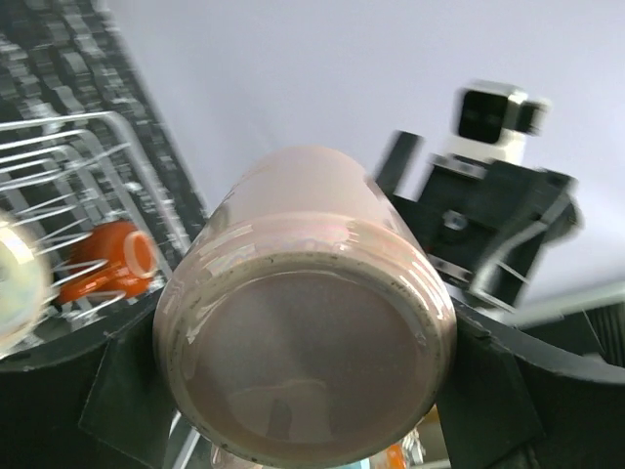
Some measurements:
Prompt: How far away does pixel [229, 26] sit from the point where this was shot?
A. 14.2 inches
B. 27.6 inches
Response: B

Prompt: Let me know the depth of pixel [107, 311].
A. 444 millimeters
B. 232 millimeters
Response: A

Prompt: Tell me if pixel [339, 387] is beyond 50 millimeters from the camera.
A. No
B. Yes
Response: B

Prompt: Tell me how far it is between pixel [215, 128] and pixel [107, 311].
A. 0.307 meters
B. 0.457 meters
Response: B

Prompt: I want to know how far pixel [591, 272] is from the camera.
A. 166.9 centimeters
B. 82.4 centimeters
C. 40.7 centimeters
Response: B

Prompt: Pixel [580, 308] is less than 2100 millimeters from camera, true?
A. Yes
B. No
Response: A

